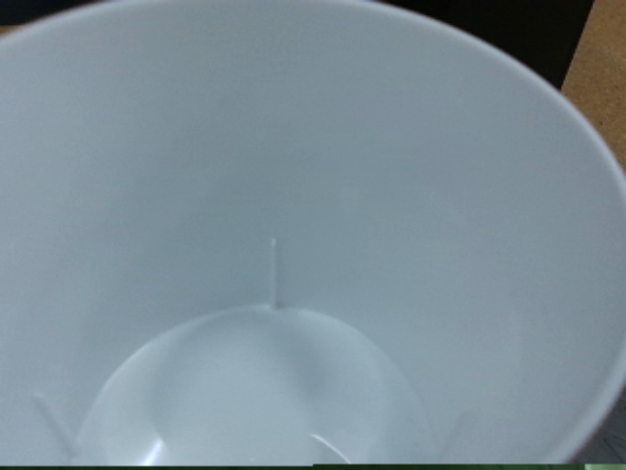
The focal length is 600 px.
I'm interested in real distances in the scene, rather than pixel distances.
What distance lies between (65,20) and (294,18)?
2.8 centimetres

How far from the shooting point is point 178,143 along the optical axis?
3.60 inches

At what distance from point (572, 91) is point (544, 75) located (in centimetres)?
11.6

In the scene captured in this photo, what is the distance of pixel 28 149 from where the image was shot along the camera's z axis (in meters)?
0.078

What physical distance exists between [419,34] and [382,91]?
10mm

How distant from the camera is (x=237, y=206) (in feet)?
0.338

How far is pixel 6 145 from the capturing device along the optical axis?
0.076 meters

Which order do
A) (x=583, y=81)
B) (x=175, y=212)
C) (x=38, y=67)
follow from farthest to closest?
(x=583, y=81) → (x=175, y=212) → (x=38, y=67)

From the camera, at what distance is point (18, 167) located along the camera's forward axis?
78 mm

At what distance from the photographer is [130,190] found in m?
0.093

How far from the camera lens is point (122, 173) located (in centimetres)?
9.0

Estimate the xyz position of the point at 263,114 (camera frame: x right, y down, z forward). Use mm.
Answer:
(-9, -18, 91)

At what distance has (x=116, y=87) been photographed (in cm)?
8.0

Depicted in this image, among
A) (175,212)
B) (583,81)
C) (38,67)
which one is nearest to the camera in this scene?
(38,67)

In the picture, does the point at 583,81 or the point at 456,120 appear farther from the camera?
the point at 583,81

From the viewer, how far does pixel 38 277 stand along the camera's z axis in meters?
0.089

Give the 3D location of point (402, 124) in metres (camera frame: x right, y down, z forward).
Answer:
(0.011, -0.016, 0.086)

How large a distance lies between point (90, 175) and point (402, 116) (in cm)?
4.6

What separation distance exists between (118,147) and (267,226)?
3.0 cm

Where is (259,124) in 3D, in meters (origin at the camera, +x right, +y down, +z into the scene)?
(-0.010, -0.017, 0.092)

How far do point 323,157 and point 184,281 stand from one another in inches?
1.41

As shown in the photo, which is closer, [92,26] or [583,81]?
[92,26]
